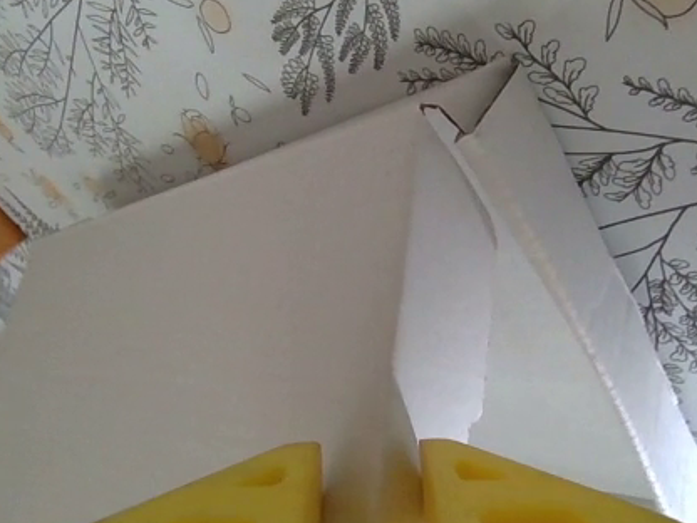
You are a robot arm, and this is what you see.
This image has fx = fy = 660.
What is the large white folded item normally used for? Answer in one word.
Packaging
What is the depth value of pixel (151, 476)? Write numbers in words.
Fourteen centimetres.
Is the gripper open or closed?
The gripper is open, with a gap between its two fingers.
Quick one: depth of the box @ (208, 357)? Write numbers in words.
Fourteen centimetres.
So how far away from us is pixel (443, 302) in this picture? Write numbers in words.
Eleven centimetres.
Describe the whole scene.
A large white cardboard box with folded flaps lies on a pale surface printed with dark leafy branches and some tan shapes. Two yellow gripper fingers reach in from the bottom edge of the photo. A small patch of orange shows at the left edge.
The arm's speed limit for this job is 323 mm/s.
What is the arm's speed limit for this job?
The arm's speed limit is 323 mm/s.
